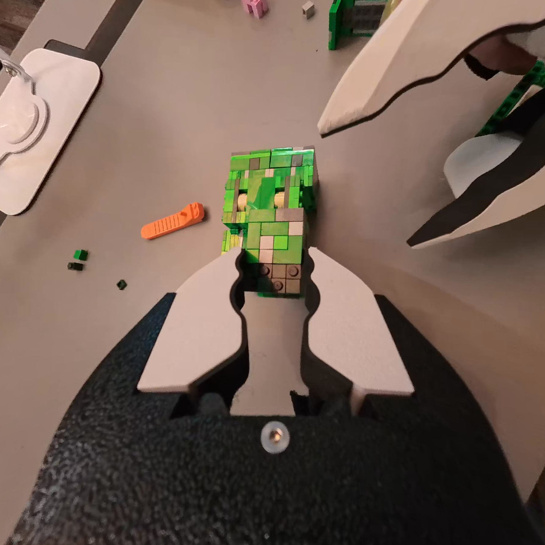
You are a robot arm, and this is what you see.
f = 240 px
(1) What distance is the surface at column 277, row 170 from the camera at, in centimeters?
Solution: 18.0 cm.
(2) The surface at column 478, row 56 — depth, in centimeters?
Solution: 13.1 cm.
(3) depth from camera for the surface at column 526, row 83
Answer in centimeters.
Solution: 17.5 cm.
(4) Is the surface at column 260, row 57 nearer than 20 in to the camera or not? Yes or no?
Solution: Yes.
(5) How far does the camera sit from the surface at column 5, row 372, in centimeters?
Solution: 27.3 cm.
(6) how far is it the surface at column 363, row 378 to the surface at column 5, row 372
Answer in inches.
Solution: 15.4 in.
